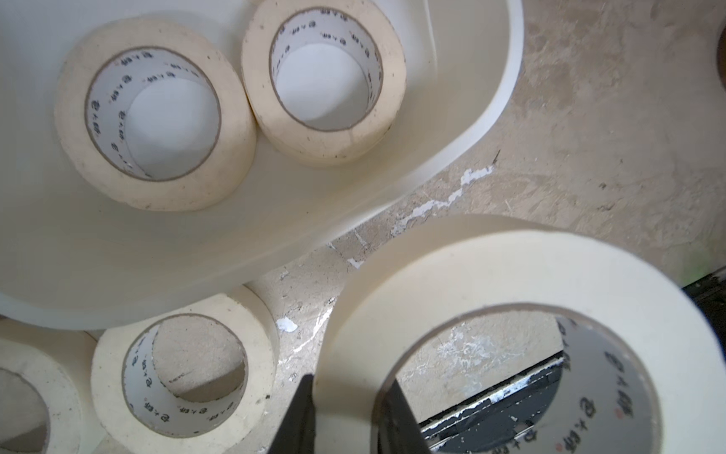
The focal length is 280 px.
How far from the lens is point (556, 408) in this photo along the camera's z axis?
0.11m

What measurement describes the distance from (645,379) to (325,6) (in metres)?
0.24

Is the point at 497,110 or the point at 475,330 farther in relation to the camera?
the point at 475,330

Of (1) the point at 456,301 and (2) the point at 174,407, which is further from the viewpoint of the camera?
(2) the point at 174,407

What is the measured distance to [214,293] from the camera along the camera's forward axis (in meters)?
0.14

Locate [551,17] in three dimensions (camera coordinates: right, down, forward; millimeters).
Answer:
(180, -189, 284)

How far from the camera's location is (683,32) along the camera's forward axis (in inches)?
12.51

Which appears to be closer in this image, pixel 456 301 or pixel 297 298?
pixel 456 301

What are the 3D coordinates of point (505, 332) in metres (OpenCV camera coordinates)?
(0.137, 0.096, 0.280)

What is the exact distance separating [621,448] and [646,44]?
38.8 centimetres

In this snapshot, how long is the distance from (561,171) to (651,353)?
258 mm

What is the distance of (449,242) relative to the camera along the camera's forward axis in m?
0.07

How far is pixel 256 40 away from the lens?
189 millimetres

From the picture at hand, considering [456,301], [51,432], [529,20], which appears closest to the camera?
[456,301]

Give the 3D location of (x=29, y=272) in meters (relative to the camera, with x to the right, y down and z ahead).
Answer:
(-0.166, 0.021, 0.133)

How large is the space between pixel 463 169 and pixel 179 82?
0.25 m

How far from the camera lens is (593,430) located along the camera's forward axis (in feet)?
0.32

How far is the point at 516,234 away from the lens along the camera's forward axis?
0.235 ft

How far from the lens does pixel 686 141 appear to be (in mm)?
322

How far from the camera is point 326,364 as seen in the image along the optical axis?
0.249ft

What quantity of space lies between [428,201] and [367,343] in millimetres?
200

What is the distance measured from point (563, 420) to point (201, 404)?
0.793 ft

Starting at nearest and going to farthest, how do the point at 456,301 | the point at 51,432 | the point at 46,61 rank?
the point at 456,301 → the point at 51,432 → the point at 46,61
